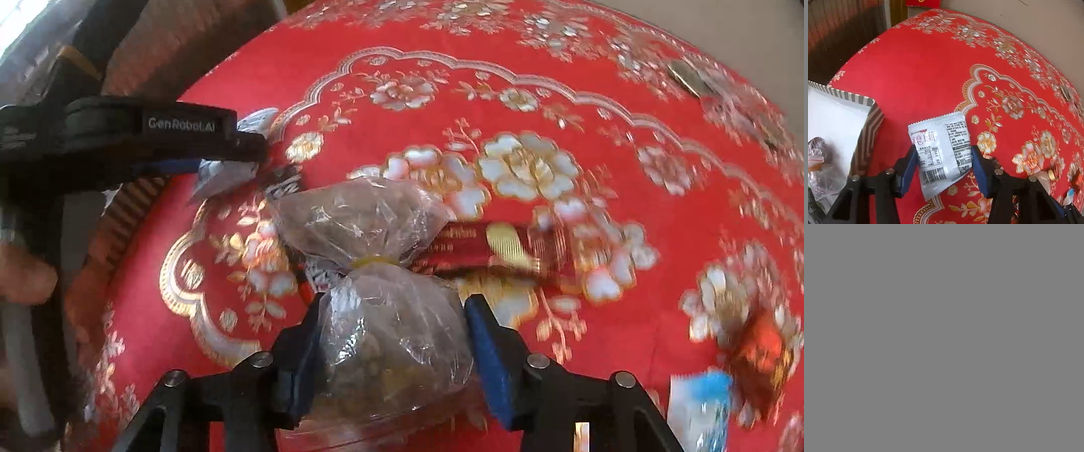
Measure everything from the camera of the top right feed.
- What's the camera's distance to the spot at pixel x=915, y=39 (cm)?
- I'd say 20.9 cm.
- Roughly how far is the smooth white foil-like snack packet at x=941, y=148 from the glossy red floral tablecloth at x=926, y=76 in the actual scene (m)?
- Around 0.108 m, point to point.
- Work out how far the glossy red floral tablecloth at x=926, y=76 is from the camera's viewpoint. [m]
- Roughly 0.168 m.
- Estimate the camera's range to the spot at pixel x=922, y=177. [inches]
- 3.9 in or so.
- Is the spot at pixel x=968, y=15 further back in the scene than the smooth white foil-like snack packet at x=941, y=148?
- yes
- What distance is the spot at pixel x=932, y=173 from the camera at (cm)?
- The camera is 9.8 cm from the spot at pixel x=932, y=173.
